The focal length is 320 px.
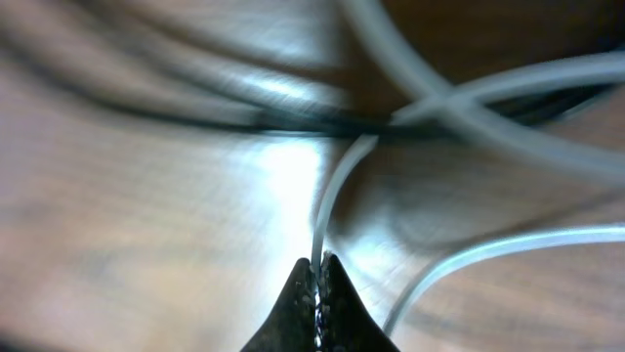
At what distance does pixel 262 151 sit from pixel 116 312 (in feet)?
0.497

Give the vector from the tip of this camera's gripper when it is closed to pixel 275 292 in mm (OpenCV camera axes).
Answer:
(-13, 11, 29)

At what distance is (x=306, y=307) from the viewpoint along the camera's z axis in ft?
0.233

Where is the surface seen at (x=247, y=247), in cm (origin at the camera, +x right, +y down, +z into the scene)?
(-2.2, 2.5, 11.0)

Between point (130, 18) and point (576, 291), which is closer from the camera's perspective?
point (130, 18)

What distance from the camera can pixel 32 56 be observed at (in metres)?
0.081

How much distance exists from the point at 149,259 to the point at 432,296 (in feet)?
0.360

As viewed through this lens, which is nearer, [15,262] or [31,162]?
[31,162]

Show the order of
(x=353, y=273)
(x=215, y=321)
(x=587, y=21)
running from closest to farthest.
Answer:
(x=587, y=21) < (x=353, y=273) < (x=215, y=321)

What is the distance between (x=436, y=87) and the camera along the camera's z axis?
6.4cm

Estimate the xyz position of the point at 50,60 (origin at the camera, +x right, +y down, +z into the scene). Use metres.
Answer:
(-0.067, -0.030, 0.081)

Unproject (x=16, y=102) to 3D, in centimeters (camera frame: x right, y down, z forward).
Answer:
(-8.7, -2.1, 9.3)

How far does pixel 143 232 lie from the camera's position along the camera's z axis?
0.119 m

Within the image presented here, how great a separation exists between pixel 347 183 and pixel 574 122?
5.0cm

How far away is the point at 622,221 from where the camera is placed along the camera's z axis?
0.073 m

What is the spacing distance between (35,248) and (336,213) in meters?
0.149

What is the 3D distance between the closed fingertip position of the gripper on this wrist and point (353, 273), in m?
0.019

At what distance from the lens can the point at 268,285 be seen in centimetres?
12.2

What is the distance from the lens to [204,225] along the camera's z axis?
10.8cm

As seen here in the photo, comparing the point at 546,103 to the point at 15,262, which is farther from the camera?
the point at 15,262

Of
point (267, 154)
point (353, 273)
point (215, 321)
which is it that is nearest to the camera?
point (267, 154)

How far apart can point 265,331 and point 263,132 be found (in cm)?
4.5

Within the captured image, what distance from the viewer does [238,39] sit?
2.64 inches

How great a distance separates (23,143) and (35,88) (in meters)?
0.027

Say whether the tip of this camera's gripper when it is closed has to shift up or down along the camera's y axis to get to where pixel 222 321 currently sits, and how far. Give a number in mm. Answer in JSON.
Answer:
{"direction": "down", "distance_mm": 34}

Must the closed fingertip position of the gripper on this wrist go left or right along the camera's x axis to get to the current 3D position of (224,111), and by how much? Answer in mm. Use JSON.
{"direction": "left", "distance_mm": 21}

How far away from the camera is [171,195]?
103mm
